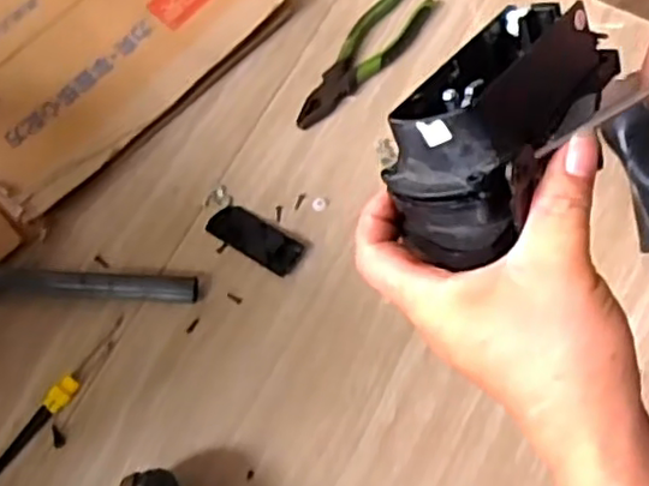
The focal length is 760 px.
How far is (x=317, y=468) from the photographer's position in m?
0.69

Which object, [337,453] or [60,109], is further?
[60,109]

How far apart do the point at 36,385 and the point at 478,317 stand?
1.825ft

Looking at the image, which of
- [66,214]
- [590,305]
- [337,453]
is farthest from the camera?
[66,214]

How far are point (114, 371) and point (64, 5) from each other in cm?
40.9

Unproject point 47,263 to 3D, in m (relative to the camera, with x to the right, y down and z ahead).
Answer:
(-0.271, 0.020, 0.764)

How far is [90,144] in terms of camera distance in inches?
31.37

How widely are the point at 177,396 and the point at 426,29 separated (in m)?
0.46

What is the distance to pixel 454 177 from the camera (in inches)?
11.80

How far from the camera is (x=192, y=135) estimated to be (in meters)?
0.80

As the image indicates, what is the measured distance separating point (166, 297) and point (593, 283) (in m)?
0.52

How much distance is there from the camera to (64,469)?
0.71 meters

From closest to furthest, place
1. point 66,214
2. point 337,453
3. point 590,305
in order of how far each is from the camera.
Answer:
1. point 590,305
2. point 337,453
3. point 66,214

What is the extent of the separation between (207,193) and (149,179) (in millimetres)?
62

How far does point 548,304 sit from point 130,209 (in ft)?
1.90

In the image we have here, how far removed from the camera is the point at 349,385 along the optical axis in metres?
0.71

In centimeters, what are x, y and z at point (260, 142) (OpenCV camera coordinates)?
(-6.6, -10.4, 79.6)

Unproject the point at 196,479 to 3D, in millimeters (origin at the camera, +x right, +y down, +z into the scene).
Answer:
(-115, 214, 694)

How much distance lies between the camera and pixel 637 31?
0.82 m

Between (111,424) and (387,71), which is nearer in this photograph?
(111,424)

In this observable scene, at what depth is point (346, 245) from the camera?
75.3 cm

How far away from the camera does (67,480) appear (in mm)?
706

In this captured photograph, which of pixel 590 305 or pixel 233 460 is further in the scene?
pixel 233 460
